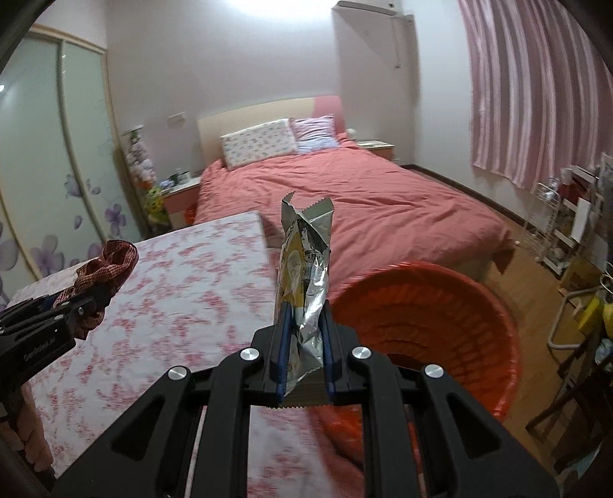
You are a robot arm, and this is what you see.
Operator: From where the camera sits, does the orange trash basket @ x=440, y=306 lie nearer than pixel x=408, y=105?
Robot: yep
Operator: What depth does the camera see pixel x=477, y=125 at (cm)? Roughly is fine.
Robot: ~169 cm
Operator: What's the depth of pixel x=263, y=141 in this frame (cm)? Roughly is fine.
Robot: ~200 cm
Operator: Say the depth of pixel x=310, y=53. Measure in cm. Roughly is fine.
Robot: ~186 cm
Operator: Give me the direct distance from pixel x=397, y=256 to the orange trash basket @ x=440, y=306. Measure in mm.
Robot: ~424 mm
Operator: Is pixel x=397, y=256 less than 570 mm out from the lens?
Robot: nope
